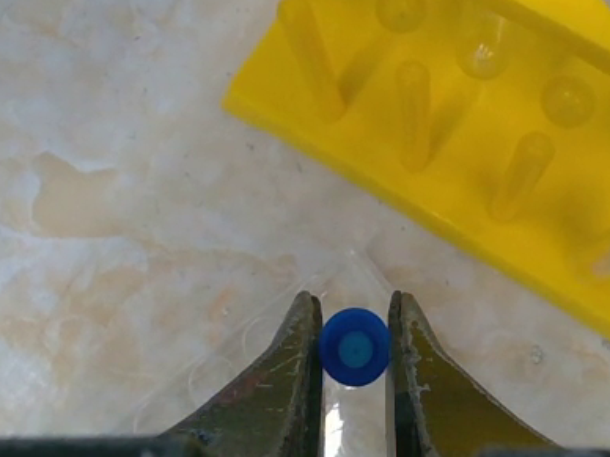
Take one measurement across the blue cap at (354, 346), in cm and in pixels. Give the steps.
True span: about 1.3 cm
Endpoints: (354, 308), (354, 385)
Apparent span = 385 - 308 = 77 px
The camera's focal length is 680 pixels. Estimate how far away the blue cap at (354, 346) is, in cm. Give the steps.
Distance = focal length * true span / apparent span = 680 * 1.3 / 77 = 11.5 cm
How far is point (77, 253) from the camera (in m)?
0.23
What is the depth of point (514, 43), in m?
0.22
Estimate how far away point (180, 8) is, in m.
0.25
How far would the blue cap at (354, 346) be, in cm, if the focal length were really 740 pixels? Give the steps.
Distance = focal length * true span / apparent span = 740 * 1.3 / 77 = 12.5 cm
